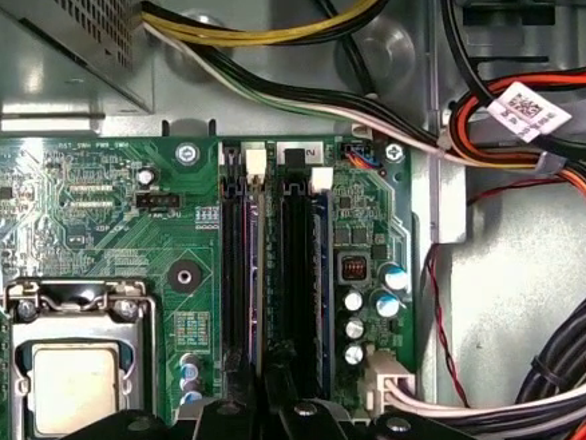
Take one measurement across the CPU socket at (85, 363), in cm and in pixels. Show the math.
Real size: about 5.0 cm
Endpoints: (10, 368), (156, 360)
Size in pixels = sqrt((156 - 10)^2 + (368 - 360)^2) = 146 px
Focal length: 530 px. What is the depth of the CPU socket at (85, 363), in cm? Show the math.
Depth = focal length * real size / size in pixels = 530 * 5.0 / 146 = 18.2 cm
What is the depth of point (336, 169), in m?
0.186
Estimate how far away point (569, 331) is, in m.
0.140
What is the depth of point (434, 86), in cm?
19.4
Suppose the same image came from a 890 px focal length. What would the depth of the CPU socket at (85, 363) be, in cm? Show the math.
Depth = focal length * real size / size in pixels = 890 * 5.0 / 146 = 30.5 cm
